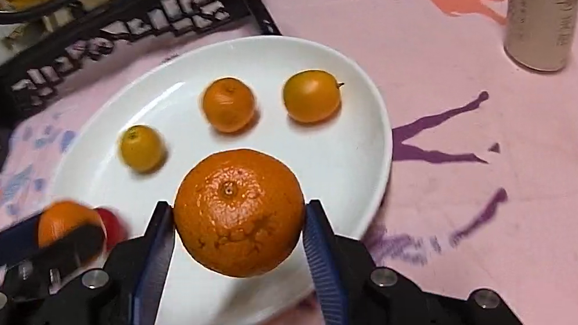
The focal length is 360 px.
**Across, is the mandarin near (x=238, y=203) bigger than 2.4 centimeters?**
Yes.

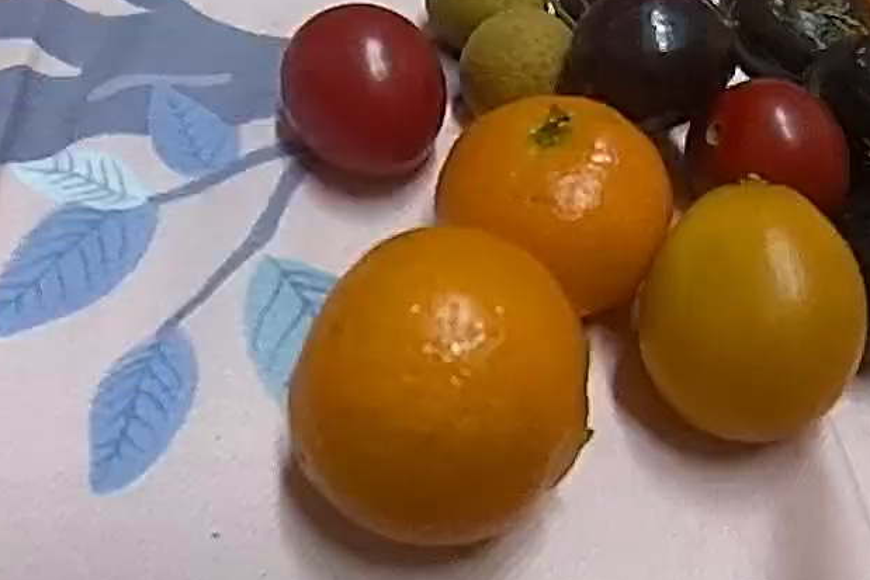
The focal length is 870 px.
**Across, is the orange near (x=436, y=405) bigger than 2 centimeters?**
Yes.

